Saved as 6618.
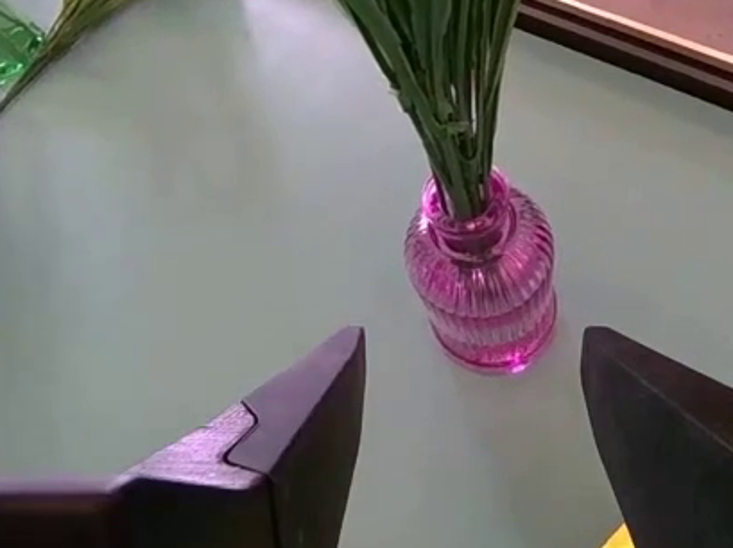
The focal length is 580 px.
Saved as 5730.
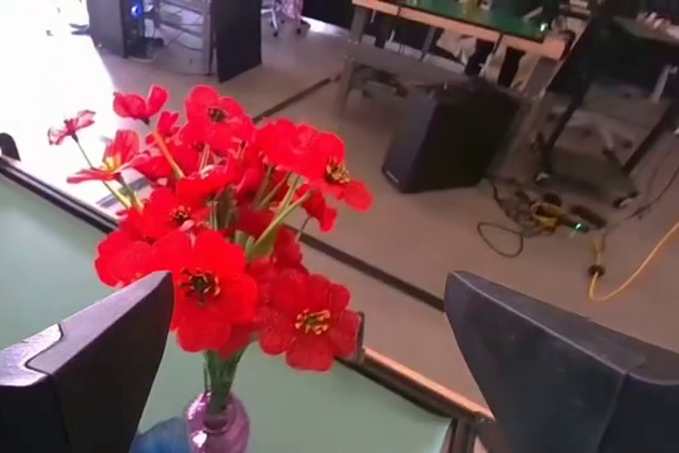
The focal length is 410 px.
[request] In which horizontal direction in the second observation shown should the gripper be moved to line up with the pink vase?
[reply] left
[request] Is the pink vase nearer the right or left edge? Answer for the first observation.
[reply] right
